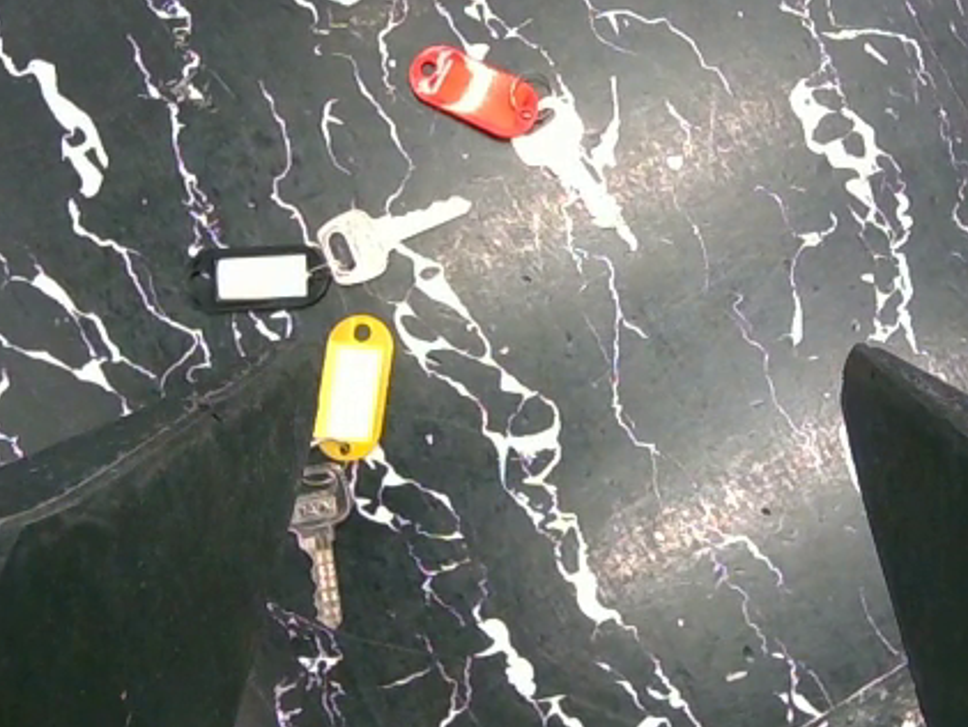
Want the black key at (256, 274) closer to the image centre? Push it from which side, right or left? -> left
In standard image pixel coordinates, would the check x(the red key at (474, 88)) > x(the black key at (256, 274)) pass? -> yes
